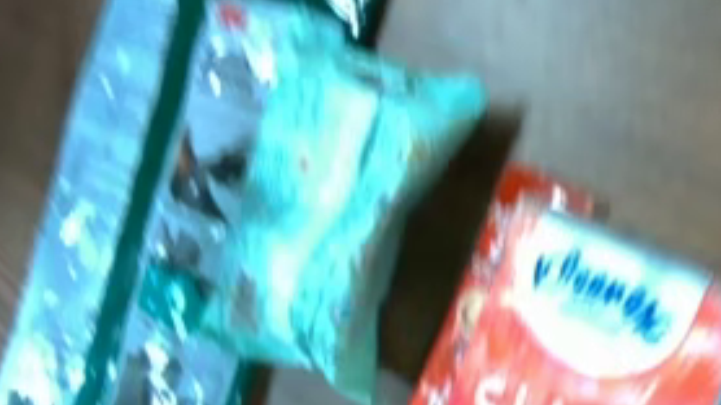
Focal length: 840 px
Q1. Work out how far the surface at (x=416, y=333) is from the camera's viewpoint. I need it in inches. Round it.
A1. Looks like 12 inches.

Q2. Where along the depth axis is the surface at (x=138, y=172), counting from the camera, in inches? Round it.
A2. About 15 inches.

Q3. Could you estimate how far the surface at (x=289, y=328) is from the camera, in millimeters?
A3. Roughly 295 millimeters.

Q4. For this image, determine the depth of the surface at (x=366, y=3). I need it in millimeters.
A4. Maybe 323 millimeters.

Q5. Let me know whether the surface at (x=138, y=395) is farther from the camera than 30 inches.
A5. nope

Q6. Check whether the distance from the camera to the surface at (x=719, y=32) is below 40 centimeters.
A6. yep

